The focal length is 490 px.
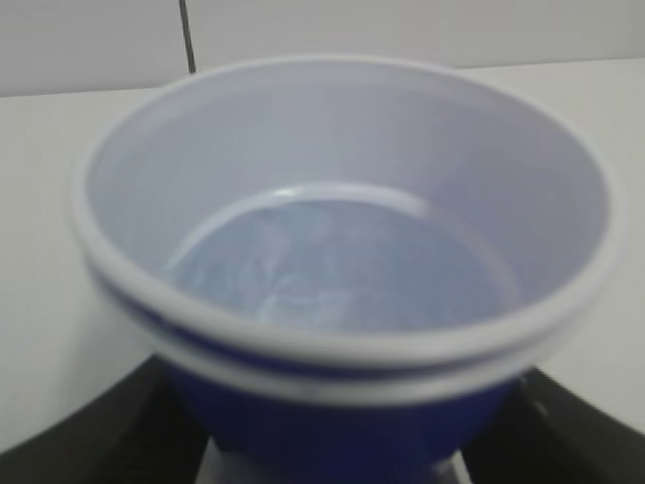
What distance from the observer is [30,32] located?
0.273 metres

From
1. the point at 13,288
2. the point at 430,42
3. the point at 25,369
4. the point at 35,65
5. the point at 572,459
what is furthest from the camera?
the point at 430,42

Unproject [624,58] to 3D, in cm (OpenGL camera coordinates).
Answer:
(21.1, 11.6, -34.9)

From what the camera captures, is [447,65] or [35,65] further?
[447,65]

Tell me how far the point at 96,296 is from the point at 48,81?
0.606 ft

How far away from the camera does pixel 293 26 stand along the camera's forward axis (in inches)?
11.69

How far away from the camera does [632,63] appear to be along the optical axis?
0.344 metres

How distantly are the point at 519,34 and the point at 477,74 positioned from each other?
0.041 m

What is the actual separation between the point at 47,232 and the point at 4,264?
0.020 metres

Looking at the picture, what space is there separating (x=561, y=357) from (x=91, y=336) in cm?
14.2

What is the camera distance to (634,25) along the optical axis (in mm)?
341

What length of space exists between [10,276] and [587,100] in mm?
303

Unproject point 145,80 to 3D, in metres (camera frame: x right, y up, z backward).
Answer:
(-0.107, 0.088, -0.300)

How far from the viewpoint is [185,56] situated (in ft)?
0.973

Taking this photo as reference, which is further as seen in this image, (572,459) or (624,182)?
(624,182)

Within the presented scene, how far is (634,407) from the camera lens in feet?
0.446

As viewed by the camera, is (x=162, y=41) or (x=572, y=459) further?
(x=162, y=41)

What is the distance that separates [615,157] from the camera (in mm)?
242

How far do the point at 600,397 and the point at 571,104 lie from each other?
20.4 cm

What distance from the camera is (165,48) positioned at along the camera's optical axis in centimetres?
29.2

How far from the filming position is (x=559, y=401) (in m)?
0.082

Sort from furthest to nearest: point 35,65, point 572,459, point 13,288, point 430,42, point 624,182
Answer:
point 430,42 → point 35,65 → point 624,182 → point 13,288 → point 572,459

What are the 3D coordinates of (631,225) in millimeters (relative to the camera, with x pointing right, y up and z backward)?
(123, 0, -200)
